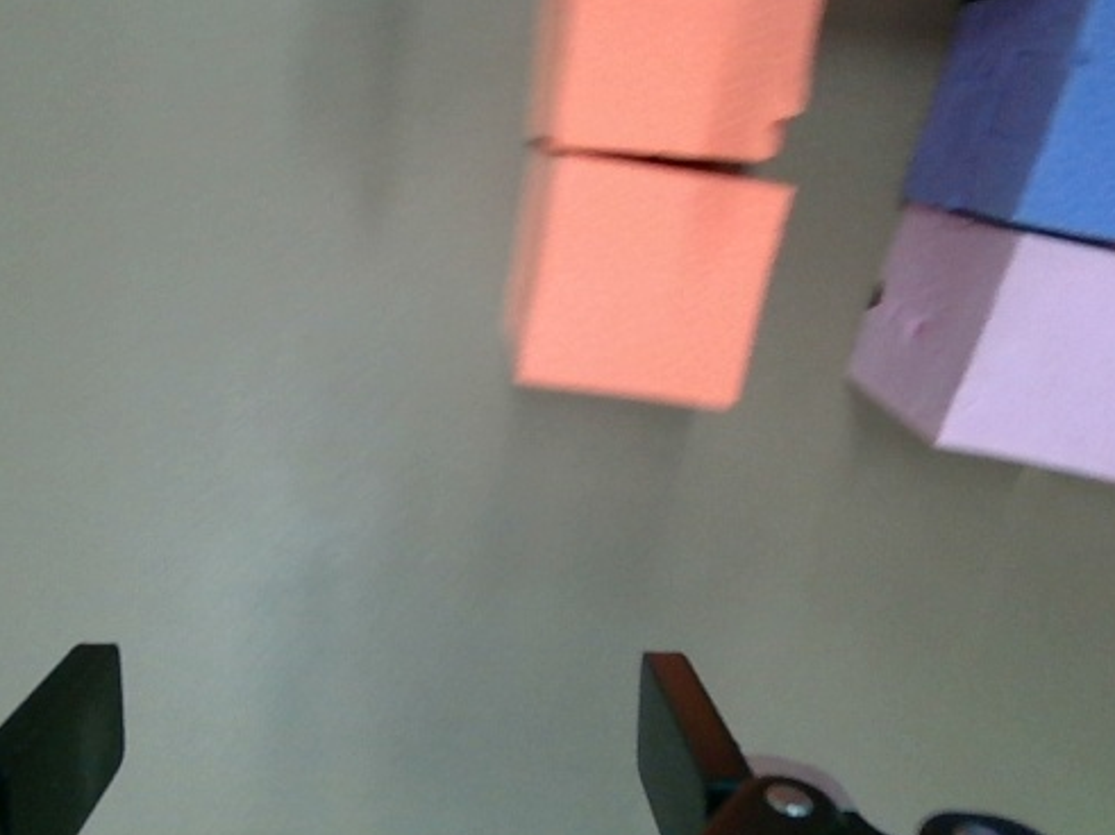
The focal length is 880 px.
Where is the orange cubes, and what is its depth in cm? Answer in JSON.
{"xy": [641, 275], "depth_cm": 22.4}
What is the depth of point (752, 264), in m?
0.223
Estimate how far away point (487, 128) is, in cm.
27.2
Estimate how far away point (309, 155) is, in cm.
27.5
